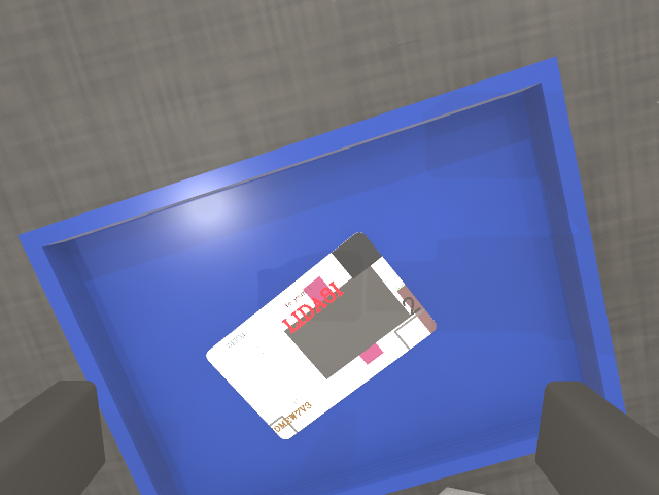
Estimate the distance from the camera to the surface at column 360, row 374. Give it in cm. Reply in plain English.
The surface at column 360, row 374 sits about 16.0 cm away.
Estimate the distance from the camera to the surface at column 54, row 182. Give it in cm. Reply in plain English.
The surface at column 54, row 182 sits about 14.8 cm away.
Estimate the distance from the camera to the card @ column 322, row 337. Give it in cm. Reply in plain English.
The card @ column 322, row 337 sits about 15.7 cm away.
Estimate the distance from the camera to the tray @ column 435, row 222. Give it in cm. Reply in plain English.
The tray @ column 435, row 222 sits about 14.9 cm away.
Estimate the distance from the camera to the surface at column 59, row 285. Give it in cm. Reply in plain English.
The surface at column 59, row 285 sits about 14.0 cm away.
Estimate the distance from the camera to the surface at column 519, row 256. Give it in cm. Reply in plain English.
The surface at column 519, row 256 sits about 15.1 cm away.
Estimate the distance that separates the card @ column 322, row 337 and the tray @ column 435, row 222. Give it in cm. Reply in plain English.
6.7 cm or so.
